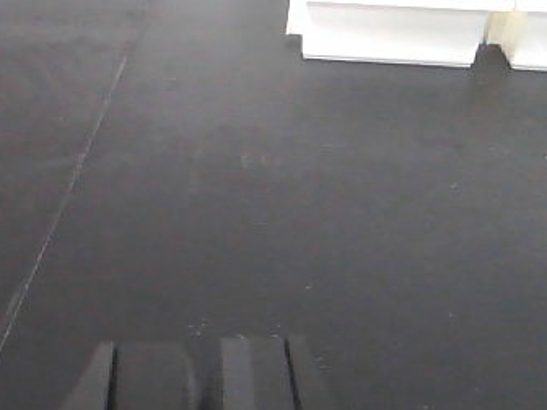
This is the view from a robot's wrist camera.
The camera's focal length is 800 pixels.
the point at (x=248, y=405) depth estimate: 95 millimeters.
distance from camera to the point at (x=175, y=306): 358 millimeters.
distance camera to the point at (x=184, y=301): 362 millimeters.
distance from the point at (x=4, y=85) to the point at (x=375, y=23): 268 millimeters.
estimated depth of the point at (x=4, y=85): 543 millimeters.
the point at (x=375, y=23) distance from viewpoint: 595 millimeters.
